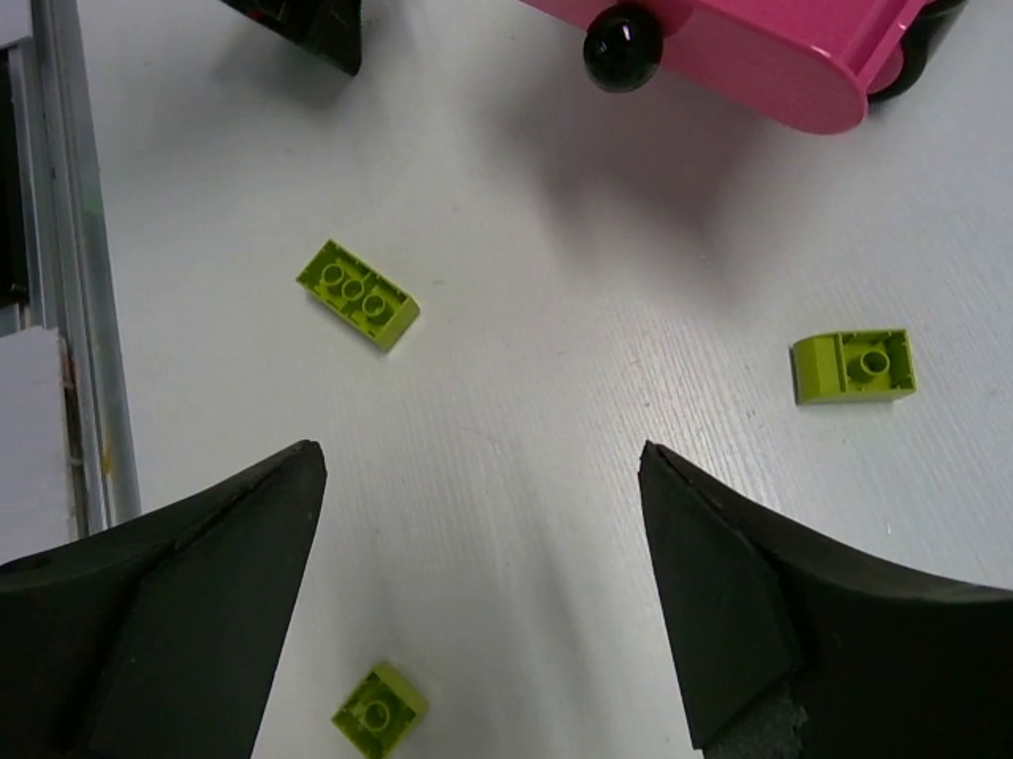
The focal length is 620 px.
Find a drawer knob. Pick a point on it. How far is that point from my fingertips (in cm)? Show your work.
Where the fingertips would meet: at (480, 458), depth ≈ 14.9 cm
Drawer knob: at (624, 43), depth ≈ 23.1 cm
Forward = object depth - fingertip depth = 23.1 - 14.9 = 8.2 cm
Right of the fingertips ≈ 5.0 cm
Down from the fingertips ≈ -14.7 cm
Straight-line distance = sqrt(forward^2 + right^2 + down^2) = sqrt(8.2^2 + 5.0^2 + (-14.7)^2) = 17.6 cm
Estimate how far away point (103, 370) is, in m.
0.38
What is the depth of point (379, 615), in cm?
32.3
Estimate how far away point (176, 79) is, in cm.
43.1
